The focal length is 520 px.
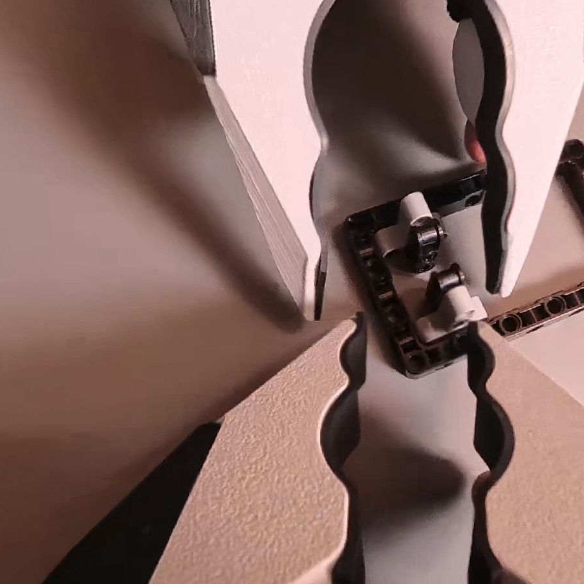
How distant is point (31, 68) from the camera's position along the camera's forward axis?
0.712 feet

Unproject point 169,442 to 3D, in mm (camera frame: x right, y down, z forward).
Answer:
(-34, 46, 163)

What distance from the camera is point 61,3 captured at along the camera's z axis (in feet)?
0.740

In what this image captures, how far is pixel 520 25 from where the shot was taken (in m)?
0.119

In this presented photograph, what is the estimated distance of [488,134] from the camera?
5.16 inches

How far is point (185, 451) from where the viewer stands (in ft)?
0.304

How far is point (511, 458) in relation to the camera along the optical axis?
0.078 metres

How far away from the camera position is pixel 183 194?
192 millimetres

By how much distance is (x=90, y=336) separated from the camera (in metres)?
0.179

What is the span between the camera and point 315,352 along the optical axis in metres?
0.117
